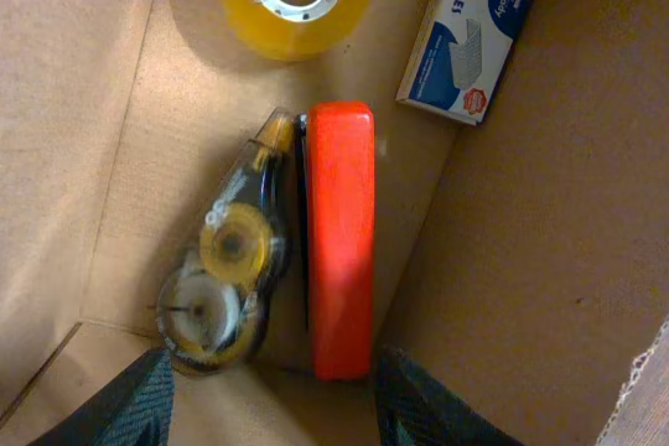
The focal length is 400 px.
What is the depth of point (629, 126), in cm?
9.6
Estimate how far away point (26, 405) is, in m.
0.116
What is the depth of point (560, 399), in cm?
9.3
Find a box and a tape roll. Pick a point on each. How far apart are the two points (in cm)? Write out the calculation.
Box: pixel (468, 32), depth: about 14.0 cm
Tape roll: pixel (290, 29), depth: about 13.4 cm
Gap across the image: about 6.3 cm
Depth gap = 14.0 - 13.4 = 0.6 cm
Distance = sqrt(gap across the image^2 + depth gap^2) = sqrt(6.3^2 + 0.6^2) = 6.3 cm
